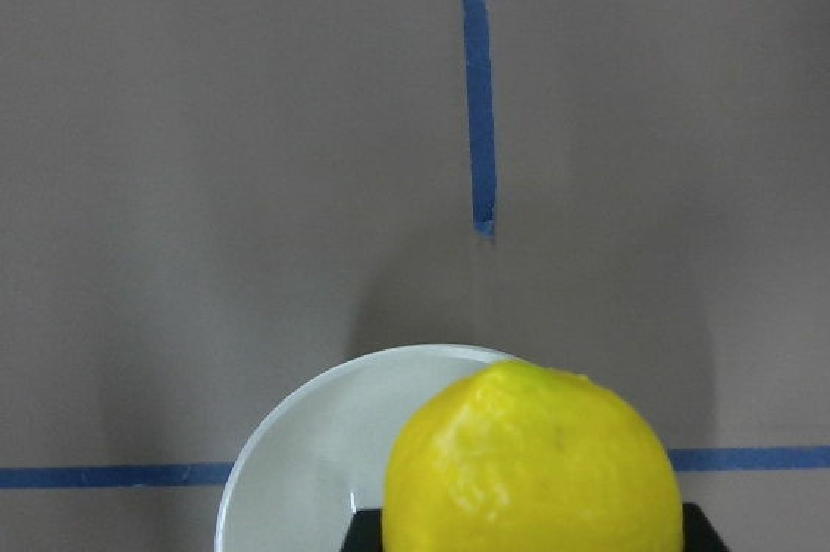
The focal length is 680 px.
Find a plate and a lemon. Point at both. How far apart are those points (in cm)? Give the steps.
Plate: at (309, 469), depth ~ 27.2 cm
Lemon: at (533, 510), depth ~ 11.5 cm
Offset across the image ~ 8.3 cm
Depth offset = 27.2 - 11.5 = 15.7 cm
Distance = sqrt(offset across the image**2 + depth offset**2) = sqrt(8.3**2 + 15.7**2) = 17.8 cm
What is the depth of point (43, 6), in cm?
27.9
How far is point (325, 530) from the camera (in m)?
0.280
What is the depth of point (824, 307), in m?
0.272
